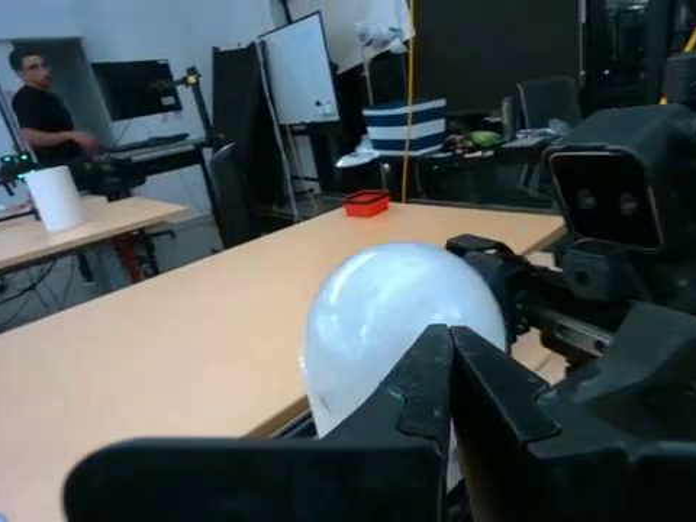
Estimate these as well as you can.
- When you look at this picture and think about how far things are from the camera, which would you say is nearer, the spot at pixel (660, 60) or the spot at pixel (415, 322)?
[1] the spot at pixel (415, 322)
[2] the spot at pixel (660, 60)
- 1
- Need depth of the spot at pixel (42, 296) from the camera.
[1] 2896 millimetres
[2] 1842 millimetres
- 1
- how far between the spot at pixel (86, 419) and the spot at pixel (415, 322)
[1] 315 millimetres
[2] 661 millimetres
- 2
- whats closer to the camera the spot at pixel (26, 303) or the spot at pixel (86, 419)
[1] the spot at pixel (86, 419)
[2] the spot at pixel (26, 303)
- 1
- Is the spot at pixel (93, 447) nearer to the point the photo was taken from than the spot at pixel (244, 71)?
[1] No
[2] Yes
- 2
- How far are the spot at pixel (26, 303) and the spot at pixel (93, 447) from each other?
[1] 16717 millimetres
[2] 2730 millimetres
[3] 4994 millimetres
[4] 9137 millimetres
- 2
